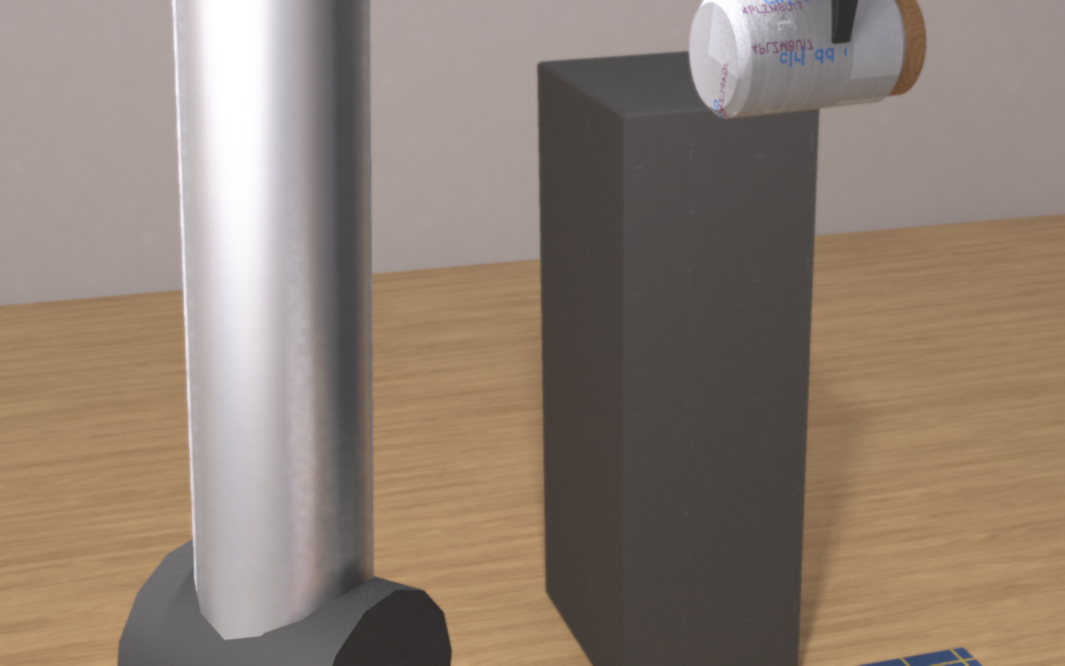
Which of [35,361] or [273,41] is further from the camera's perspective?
[35,361]

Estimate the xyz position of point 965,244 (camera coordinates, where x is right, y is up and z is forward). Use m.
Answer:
(1.023, 0.209, 4.123)

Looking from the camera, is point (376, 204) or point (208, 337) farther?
point (376, 204)

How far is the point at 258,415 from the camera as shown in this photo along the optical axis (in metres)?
0.651

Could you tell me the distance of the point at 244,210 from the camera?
24.79 inches

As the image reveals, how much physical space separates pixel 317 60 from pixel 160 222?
10.826ft

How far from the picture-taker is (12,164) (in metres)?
3.719

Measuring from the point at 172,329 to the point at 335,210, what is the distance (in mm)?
3076

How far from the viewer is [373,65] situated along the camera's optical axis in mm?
3832

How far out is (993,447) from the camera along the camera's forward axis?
298.3 centimetres

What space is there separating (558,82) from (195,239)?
1.560 metres

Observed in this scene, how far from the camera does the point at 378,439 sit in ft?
10.039

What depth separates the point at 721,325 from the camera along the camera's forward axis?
2.064 m

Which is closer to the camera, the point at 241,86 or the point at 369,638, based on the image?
the point at 241,86

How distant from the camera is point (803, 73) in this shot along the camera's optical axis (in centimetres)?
104.5

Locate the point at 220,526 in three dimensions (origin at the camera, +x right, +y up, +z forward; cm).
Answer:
(-11.9, -7.4, 66.9)

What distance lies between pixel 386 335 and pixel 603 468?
147.3cm
